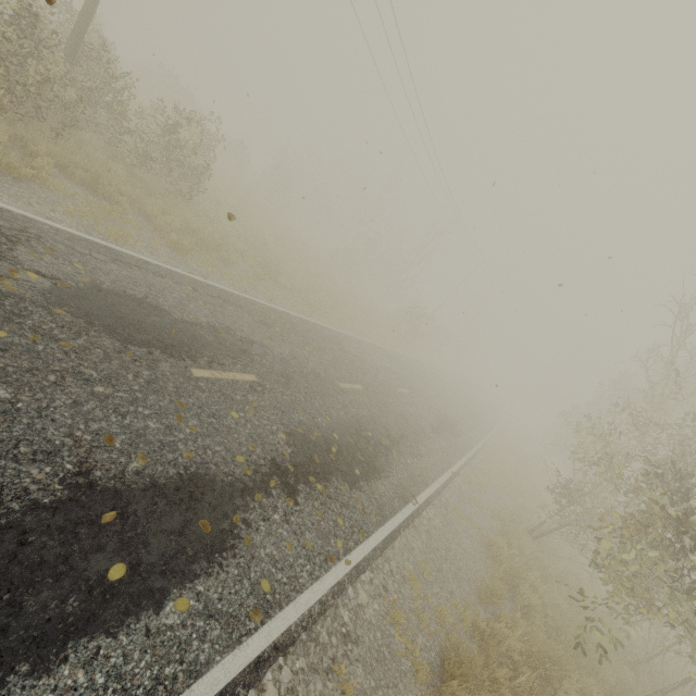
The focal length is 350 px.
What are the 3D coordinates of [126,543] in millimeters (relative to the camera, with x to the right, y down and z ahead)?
(-2035, 1795, 3199)

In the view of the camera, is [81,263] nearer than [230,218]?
No

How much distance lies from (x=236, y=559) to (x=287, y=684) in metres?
1.26

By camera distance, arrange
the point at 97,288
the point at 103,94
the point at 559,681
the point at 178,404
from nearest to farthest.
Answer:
the point at 178,404 → the point at 97,288 → the point at 559,681 → the point at 103,94

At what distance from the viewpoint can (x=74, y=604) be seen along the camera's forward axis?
265 centimetres

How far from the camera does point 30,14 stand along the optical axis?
7.27 m

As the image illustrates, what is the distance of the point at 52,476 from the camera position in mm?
3141

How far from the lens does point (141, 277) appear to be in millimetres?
6844

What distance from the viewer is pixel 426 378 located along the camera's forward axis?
21.9 meters

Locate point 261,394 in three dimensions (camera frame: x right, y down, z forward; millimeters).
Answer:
(-1655, 885, 6660)

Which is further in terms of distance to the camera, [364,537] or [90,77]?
[90,77]

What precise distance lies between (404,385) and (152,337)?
469 inches

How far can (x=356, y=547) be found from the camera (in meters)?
5.52

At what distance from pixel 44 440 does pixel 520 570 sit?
10.1 meters

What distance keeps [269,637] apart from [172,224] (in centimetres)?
1019

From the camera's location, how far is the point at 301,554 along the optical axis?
4.61 m

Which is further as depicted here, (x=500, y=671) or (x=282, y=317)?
(x=282, y=317)

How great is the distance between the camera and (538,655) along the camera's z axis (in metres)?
6.36

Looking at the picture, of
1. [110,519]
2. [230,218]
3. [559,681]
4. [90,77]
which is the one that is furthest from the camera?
[90,77]

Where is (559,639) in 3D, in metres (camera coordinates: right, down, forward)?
(5.07, 6.99, 8.34)

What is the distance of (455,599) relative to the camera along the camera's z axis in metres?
6.69
